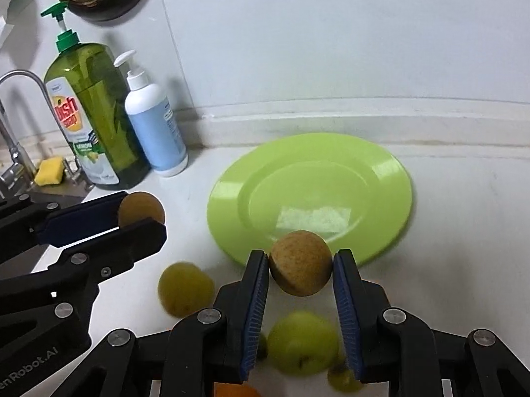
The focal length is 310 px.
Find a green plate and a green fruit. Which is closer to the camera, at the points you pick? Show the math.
Green plate: pixel (333, 185), depth ≈ 34.3 cm
Green fruit: pixel (302, 341), depth ≈ 17.3 cm
Compare the depths: 17.3 < 34.3
Answer: green fruit
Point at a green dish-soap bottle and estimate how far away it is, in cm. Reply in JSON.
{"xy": [85, 87], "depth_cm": 30.8}
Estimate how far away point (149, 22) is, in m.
0.356
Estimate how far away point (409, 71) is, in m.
0.349
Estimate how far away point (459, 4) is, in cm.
27.9
